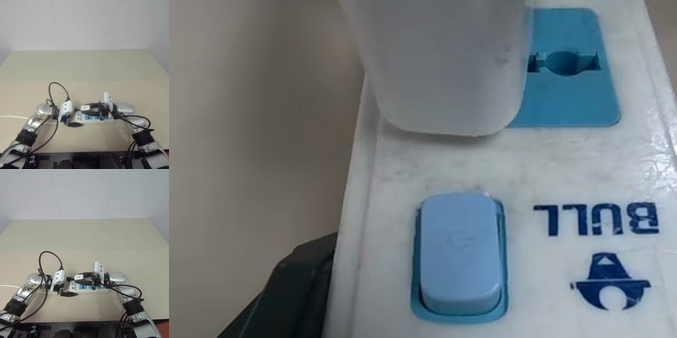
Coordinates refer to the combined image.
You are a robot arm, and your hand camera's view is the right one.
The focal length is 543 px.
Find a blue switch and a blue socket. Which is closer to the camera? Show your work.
Blue switch: pixel (459, 256), depth ≈ 7.3 cm
Blue socket: pixel (573, 70), depth ≈ 10.4 cm
Comparison: 7.3 < 10.4
Closer to the camera: blue switch
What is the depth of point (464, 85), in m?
0.076
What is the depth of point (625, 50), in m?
0.103
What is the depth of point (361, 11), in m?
0.063
